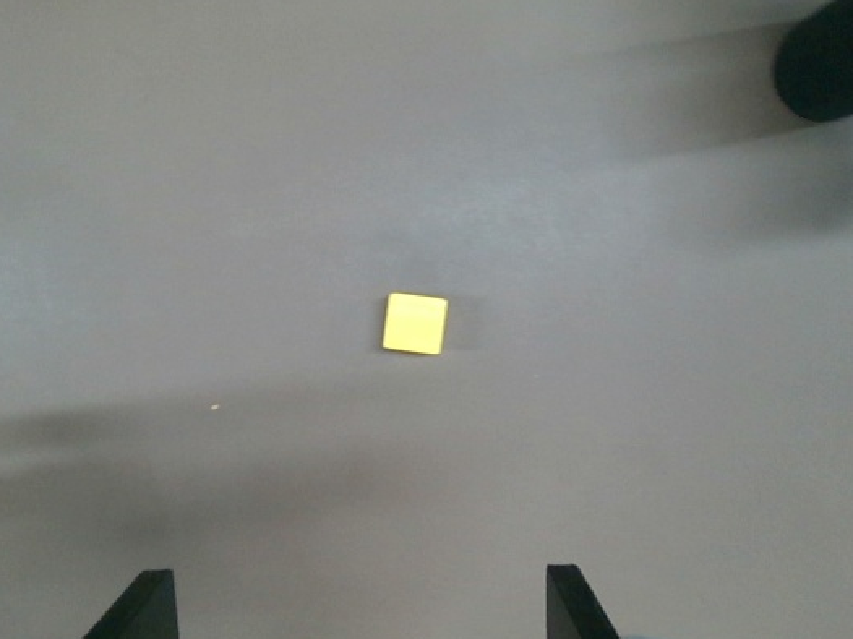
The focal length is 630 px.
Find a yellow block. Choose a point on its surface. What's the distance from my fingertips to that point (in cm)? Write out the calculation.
Where the fingertips would meet: at (361, 578), depth ≈ 16.4 cm
Yellow block: at (415, 318), depth ≈ 56.5 cm
Forward = object depth − fingertip depth = 56.5 − 16.4 = 40.1 cm
Right of the fingertips ≈ 2.2 cm
Down from the fingertips ≈ -8.7 cm
Distance = √(forward² + right² + down²) = √(40.1² + 2.2² + (-8.7)²) = 41.1 cm
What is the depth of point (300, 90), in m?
0.581
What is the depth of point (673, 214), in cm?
58.8
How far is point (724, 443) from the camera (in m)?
0.609
